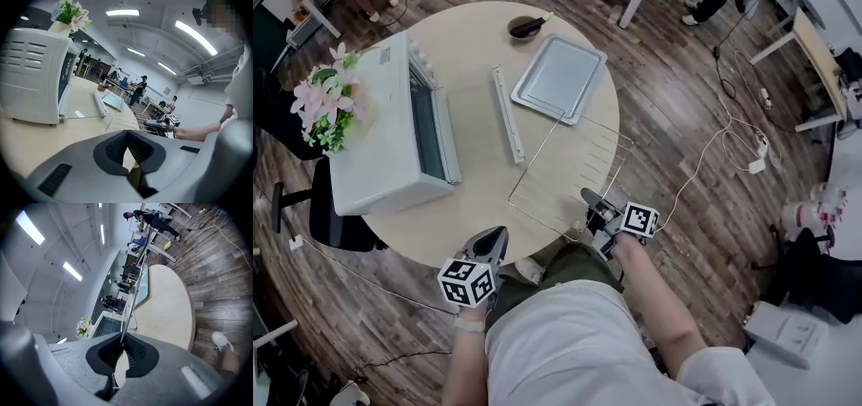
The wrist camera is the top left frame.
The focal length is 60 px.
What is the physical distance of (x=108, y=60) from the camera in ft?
14.57

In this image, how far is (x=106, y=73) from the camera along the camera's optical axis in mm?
4729

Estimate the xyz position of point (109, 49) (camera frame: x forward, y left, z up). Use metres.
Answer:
(3.247, 1.188, 3.534)

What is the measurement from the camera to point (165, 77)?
12.887 ft

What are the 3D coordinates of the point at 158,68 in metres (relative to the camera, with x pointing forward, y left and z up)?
(3.959, -2.529, 2.563)

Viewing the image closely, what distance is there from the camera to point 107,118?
13.58 inches

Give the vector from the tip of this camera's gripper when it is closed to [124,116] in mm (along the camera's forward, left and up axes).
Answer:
(355, 23, -63)

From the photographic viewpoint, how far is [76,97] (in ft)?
1.06

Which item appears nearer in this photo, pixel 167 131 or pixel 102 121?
pixel 167 131

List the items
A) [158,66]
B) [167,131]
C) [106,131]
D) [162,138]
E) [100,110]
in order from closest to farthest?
[162,138], [167,131], [106,131], [100,110], [158,66]

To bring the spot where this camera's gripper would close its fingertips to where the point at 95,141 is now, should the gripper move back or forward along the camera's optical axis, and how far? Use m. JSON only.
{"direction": "back", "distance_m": 0.047}

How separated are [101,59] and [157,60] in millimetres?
4334

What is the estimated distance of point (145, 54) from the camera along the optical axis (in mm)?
3373

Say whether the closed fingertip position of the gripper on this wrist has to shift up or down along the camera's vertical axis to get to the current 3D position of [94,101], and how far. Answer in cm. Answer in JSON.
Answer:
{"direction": "up", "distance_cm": 5.0}

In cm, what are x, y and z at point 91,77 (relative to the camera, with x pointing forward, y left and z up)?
(350.6, 233.2, 165.1)

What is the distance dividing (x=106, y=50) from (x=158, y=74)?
4175 mm

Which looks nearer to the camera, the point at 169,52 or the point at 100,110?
the point at 100,110

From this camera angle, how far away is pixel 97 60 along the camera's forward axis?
400.1 centimetres

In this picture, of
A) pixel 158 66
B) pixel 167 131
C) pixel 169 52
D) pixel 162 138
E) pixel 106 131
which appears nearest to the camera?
pixel 162 138

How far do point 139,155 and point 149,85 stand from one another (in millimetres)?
4836

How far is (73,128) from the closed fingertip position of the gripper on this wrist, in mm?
233

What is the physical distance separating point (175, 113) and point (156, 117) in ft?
3.84

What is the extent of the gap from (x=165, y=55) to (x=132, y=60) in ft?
8.77

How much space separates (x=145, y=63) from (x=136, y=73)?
108.0cm

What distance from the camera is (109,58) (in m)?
4.38

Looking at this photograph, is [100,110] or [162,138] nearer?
[162,138]

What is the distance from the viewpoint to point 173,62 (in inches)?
100.41
